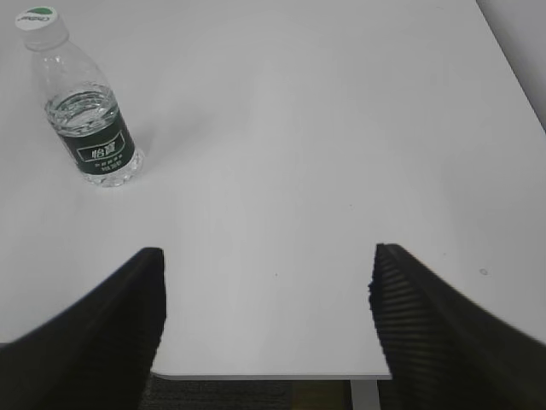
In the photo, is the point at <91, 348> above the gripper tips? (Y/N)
N.
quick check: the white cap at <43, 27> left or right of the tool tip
Left.
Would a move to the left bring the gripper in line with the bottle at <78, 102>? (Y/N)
Y.
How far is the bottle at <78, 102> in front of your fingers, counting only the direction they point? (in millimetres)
Roughly 256 mm.
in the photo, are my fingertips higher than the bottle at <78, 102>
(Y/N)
N.
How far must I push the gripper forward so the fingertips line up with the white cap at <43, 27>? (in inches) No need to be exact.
Roughly 9 in.
